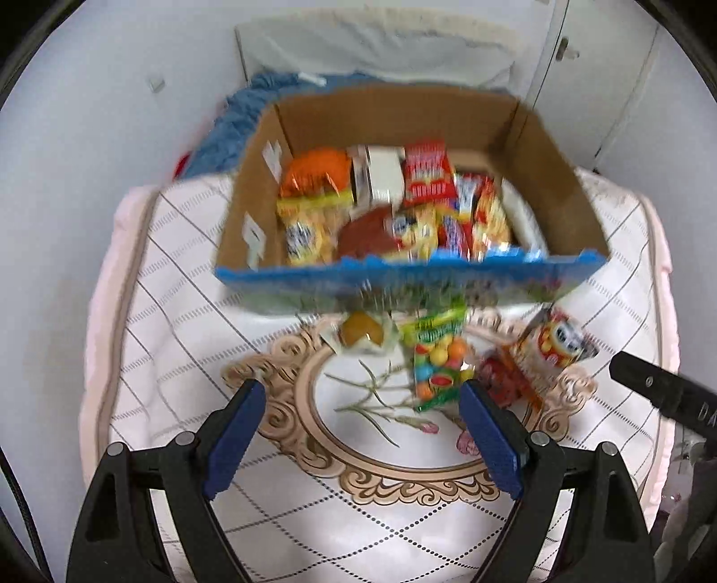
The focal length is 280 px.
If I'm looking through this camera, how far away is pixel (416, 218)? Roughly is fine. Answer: Close to 27 centimeters.
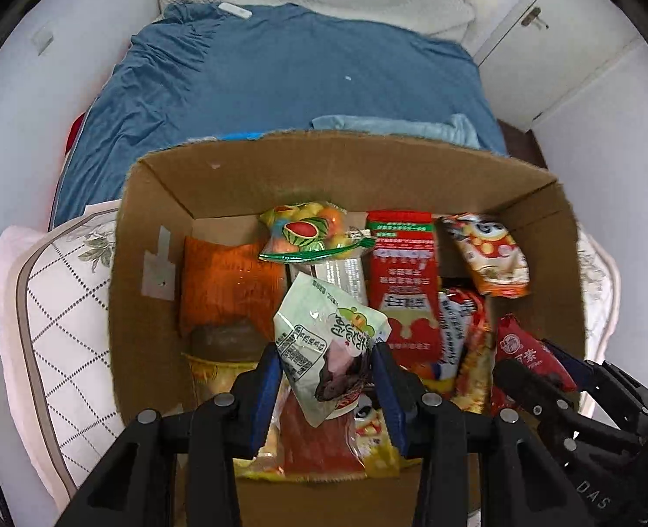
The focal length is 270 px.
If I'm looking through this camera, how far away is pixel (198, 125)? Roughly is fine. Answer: Close to 61 centimeters.
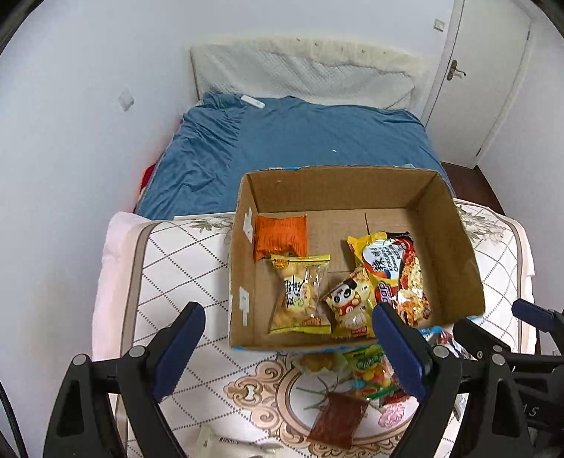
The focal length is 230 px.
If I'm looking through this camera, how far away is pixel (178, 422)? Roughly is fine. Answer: Close to 21 centimeters.
